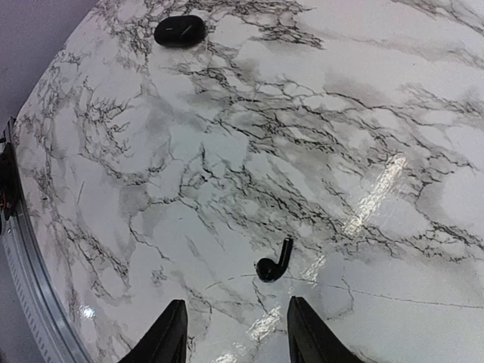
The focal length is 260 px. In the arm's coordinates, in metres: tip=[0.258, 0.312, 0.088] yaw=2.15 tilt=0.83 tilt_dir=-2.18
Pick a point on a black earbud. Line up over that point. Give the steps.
Black earbud: at (269, 271)
Going straight down, the gripper lands at: (281, 289)
Offset right in the image ≈ -0.008 m
Offset up in the image ≈ 0.012 m
Image right, in the arm's axes = (cos(yaw), sin(yaw)) = (cos(2.15), sin(2.15)) = (-0.547, 0.837)
Image up, in the arm's axes = (-sin(yaw), cos(yaw)) = (-0.837, -0.547)
Move = offset right · image right + offset up · image up = -0.008 · (-0.547, 0.837) + 0.012 · (-0.837, -0.547) = (-0.006, -0.013) m
Target = tip + move = (0.258, 0.312) + (-0.006, -0.013) = (0.252, 0.299) m
Length of the move = √((-0.006)² + (-0.013)²) = 0.014 m
Lined up to begin with (within 0.02 m)? 0.014 < 0.02, so yes
